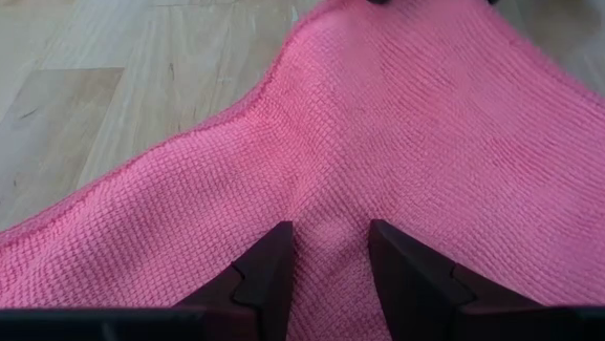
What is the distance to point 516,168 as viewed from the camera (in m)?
0.11

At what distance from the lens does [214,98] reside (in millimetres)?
137

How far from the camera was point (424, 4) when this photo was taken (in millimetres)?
145

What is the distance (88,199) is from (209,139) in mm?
45

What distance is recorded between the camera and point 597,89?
126mm

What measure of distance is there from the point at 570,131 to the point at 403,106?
58 mm

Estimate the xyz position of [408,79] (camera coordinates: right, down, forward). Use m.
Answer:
(0.041, -0.036, 0.133)

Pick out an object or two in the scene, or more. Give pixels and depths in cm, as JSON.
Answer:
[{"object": "pink towel", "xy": [329, 271], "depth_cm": 10.1}]

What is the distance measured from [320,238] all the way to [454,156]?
0.06 metres

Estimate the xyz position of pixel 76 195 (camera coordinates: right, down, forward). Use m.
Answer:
(-0.079, 0.009, 0.117)

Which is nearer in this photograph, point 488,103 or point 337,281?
point 337,281

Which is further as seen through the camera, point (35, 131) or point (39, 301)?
point (35, 131)

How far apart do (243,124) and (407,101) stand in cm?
6.2

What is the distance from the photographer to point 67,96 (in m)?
0.14

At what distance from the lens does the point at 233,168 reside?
11.8cm

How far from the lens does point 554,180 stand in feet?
0.36

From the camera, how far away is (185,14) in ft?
0.53
